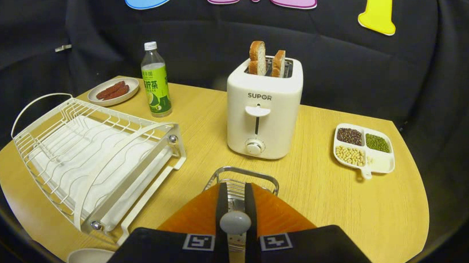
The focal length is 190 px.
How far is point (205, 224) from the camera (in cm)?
8.1
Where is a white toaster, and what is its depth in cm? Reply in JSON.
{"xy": [263, 111], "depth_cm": 27.3}
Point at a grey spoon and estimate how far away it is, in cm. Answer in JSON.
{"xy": [234, 222], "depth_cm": 8.2}
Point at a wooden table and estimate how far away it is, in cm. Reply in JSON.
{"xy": [371, 216], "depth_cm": 20.1}
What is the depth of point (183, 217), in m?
0.087
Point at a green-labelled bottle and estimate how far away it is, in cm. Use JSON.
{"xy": [156, 82], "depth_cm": 40.3}
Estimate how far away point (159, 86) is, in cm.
41.2
